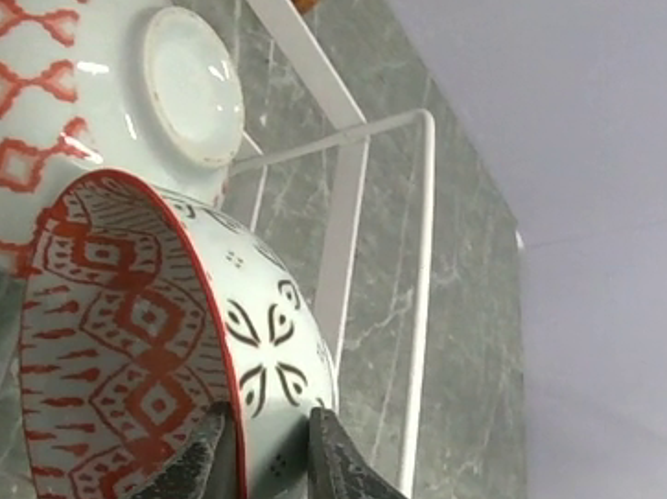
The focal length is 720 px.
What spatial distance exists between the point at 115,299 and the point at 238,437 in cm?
8.7

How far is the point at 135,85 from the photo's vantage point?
19.9 centimetres

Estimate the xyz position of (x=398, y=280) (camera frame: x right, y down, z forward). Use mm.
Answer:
(53, 27, 608)

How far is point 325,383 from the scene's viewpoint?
15.5 centimetres

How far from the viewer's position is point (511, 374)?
883 mm

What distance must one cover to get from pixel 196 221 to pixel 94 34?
0.082 metres

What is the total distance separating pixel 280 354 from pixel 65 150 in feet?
0.293

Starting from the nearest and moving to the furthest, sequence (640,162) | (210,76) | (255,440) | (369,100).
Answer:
(255,440) < (210,76) < (369,100) < (640,162)

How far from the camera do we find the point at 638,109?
2.661ft

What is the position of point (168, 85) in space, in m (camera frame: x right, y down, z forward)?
(-0.047, -0.046, 0.208)

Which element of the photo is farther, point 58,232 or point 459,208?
point 459,208

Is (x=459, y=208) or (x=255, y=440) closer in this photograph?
(x=255, y=440)

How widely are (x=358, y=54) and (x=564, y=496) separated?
0.594 metres

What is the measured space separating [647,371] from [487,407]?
25.8 centimetres

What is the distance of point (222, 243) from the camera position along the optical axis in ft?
0.472

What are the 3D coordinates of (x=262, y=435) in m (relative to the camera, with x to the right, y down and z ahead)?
(-0.013, 0.035, 0.131)

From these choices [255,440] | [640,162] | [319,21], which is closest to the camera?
[255,440]

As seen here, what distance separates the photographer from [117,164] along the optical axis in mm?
195

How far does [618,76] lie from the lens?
77.1 centimetres

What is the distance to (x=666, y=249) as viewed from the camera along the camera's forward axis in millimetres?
969

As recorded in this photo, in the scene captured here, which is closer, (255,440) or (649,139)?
(255,440)

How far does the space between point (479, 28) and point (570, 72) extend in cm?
11.2

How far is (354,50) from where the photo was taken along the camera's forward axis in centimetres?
60.7
